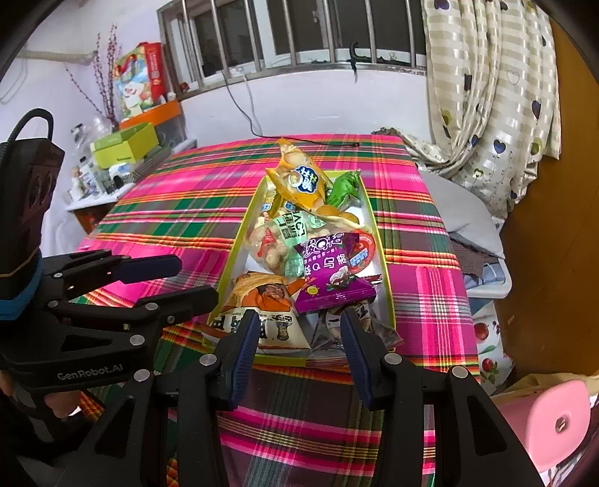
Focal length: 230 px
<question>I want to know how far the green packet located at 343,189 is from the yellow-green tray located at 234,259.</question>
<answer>16.3 cm</answer>
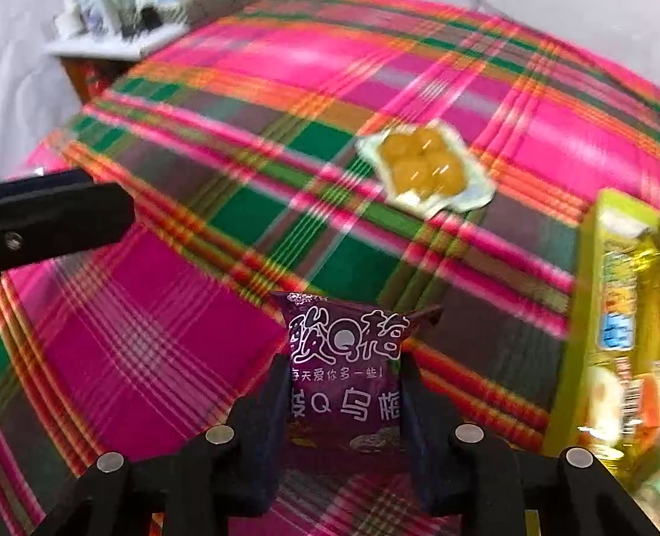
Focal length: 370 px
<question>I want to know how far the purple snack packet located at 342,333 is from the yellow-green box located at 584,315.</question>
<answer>11.0 cm</answer>
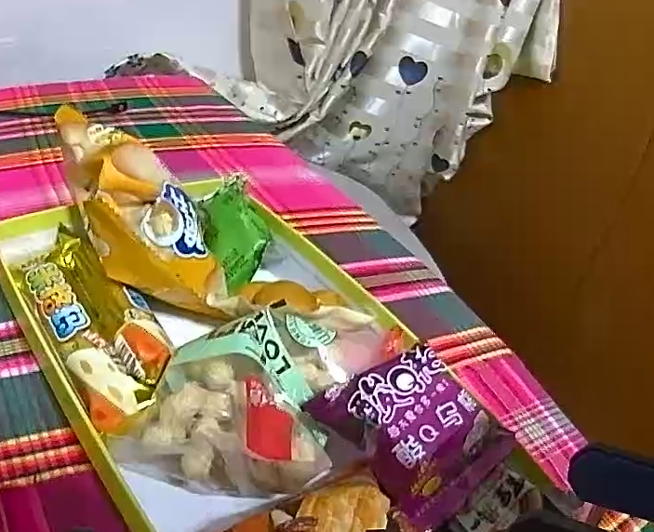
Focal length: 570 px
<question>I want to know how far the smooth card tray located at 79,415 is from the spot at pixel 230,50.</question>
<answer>78.2 cm</answer>
